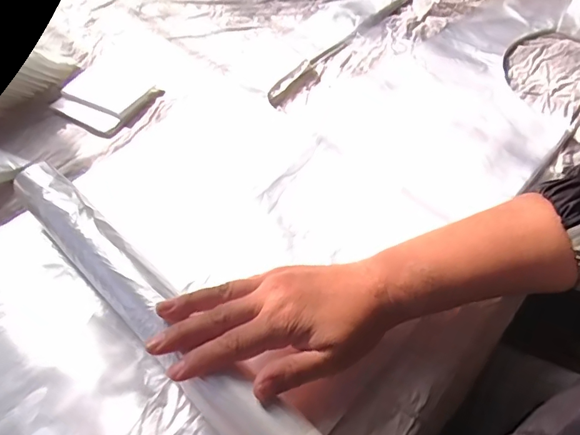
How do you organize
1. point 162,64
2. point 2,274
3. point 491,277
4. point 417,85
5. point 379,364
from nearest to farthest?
point 491,277
point 379,364
point 2,274
point 417,85
point 162,64

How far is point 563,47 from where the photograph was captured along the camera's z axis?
1.717 feet

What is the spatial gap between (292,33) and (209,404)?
1.434ft

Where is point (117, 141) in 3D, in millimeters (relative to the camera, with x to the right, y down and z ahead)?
(-173, -76, 466)

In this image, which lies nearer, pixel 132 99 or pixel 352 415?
pixel 352 415

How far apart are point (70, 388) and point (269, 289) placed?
152 mm

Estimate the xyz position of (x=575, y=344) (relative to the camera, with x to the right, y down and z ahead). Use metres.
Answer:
(0.303, 0.135, 0.493)

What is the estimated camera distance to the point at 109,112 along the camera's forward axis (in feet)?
1.579

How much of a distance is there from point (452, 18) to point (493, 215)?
362 mm

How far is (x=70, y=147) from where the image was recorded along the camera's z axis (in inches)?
18.23

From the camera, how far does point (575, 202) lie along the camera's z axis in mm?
280

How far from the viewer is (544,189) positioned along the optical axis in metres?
0.305

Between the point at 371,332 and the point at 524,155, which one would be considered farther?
the point at 524,155

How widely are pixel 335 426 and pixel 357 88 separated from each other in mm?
340

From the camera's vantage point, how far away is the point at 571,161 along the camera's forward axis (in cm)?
42.7

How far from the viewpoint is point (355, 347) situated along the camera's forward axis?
284 mm

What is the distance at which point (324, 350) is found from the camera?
278 mm

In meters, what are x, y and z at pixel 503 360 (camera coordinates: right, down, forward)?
(0.197, 0.132, 0.428)

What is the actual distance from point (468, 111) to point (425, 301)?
24.3 cm

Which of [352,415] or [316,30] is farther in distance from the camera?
[316,30]

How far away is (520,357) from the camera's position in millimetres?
436

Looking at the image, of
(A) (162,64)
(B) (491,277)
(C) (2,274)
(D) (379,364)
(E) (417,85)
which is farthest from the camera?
(A) (162,64)

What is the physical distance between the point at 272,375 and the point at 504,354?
0.276 meters
